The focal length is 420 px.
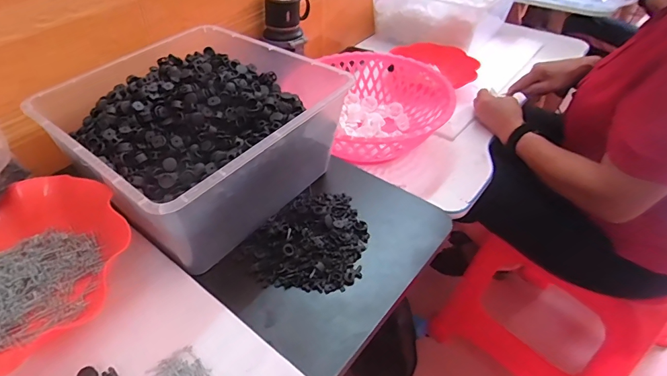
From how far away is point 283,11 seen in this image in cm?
74.4

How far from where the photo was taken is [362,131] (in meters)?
0.78

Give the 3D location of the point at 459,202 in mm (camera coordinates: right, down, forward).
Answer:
(201, 23, 703)

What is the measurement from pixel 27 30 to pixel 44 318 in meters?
0.35

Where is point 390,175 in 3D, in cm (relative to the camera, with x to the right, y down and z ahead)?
(9.8, -2.2, 74.8)

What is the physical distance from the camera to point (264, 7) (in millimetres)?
768

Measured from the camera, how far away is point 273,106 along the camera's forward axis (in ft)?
1.69

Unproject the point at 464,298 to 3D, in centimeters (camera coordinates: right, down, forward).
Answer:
(33.8, 28.8, 114.4)

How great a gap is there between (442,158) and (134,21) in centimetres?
56.0

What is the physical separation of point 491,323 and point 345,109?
65.0 centimetres

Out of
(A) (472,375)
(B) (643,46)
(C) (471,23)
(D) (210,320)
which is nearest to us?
(D) (210,320)

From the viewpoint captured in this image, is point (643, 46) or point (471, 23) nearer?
point (643, 46)

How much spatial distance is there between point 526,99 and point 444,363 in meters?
0.74

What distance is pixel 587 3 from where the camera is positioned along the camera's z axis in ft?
3.75

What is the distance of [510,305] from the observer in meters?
1.32

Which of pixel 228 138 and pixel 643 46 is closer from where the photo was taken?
pixel 228 138

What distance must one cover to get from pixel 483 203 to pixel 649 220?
0.24m

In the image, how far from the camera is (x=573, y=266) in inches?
31.34

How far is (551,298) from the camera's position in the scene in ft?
4.18

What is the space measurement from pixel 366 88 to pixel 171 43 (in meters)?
0.41

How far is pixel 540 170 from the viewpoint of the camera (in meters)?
0.72

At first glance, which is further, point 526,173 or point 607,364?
point 607,364

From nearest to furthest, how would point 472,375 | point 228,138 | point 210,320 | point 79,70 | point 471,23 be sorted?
point 210,320 → point 228,138 → point 79,70 → point 471,23 → point 472,375
